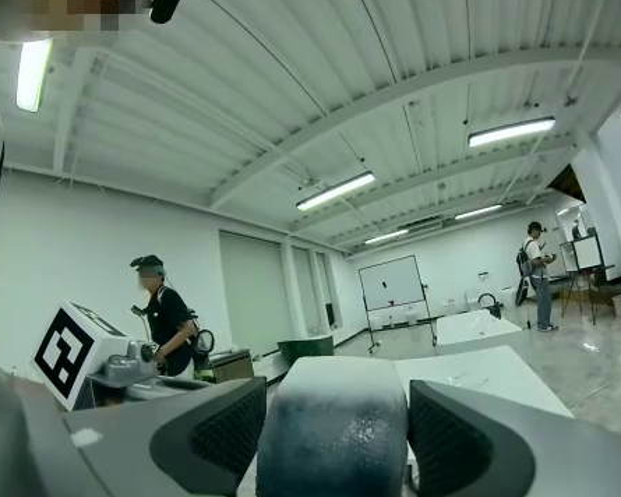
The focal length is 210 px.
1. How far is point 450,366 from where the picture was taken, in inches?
27 in
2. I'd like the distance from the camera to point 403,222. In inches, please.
188 in
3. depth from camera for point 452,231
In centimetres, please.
456 cm
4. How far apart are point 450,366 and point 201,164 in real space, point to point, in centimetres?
294 cm
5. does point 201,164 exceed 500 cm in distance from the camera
No
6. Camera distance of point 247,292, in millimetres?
3528 mm
